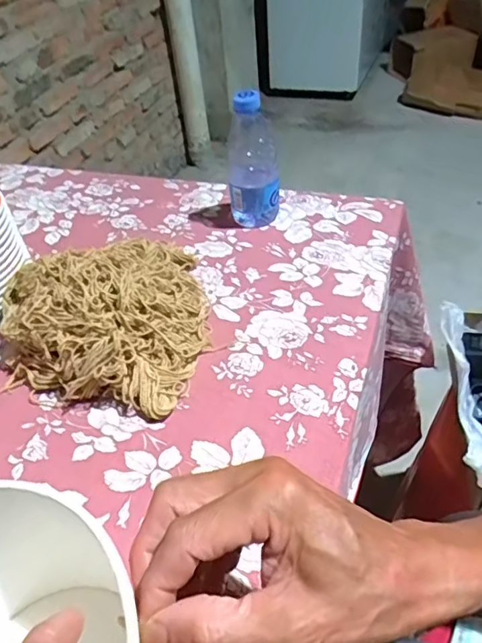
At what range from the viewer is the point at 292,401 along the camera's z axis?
1.504 feet

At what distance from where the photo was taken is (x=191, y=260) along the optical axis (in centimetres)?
61.0

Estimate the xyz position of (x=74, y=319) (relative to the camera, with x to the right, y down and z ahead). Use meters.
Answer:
(-0.154, -0.002, 0.471)

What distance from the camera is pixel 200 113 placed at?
2537 millimetres

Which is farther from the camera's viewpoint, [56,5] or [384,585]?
[56,5]

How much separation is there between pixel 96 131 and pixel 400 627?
200.2cm

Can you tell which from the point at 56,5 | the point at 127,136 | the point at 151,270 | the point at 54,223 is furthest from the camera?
the point at 127,136

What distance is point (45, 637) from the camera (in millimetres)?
184

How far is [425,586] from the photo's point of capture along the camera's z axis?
9.11 inches

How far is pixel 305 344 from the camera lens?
20.00 inches

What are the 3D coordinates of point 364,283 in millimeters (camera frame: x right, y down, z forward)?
(137, -42, 568)

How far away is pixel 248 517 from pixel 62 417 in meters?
0.304

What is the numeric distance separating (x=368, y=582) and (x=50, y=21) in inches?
75.66

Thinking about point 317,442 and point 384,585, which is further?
point 317,442

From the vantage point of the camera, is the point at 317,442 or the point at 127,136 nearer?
the point at 317,442

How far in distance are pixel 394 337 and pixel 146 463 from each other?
1.661 ft

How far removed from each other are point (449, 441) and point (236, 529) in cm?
59.6

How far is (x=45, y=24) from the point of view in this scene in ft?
5.391

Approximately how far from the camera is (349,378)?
473 millimetres

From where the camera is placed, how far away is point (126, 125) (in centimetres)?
211.3

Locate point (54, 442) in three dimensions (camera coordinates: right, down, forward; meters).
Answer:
(-0.164, 0.107, 0.450)

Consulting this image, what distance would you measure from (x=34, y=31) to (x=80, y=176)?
3.602 ft

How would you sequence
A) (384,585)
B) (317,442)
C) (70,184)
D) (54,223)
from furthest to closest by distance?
1. (70,184)
2. (54,223)
3. (317,442)
4. (384,585)
